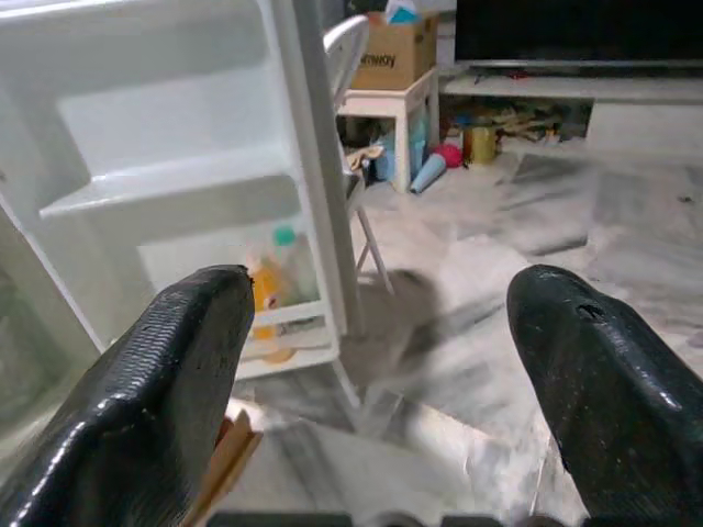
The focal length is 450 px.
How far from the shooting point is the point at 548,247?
1429 mm

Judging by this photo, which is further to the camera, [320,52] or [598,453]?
[320,52]

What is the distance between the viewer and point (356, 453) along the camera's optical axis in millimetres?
922

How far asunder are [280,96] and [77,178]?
300 millimetres

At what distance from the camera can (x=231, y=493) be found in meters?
0.878

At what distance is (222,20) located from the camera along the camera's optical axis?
50.8 centimetres

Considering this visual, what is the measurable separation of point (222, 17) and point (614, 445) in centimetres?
56.7

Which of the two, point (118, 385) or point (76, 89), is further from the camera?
point (76, 89)

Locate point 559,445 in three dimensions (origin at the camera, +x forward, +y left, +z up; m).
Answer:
(0.083, -0.038, -0.033)

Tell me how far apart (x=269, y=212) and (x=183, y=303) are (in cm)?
60.0

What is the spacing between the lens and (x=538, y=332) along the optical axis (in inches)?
3.47

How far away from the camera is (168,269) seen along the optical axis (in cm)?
71.1

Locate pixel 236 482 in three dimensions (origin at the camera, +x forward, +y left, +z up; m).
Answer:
(0.895, 0.237, -0.437)

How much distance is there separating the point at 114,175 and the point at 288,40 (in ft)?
0.971

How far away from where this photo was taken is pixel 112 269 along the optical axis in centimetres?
66.1

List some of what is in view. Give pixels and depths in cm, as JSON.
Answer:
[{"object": "small orange bottle", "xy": [265, 296], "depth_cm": 70.0}]

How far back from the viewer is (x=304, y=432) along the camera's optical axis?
0.972m

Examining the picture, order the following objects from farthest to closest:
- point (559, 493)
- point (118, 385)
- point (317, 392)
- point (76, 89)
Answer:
point (317, 392)
point (559, 493)
point (76, 89)
point (118, 385)
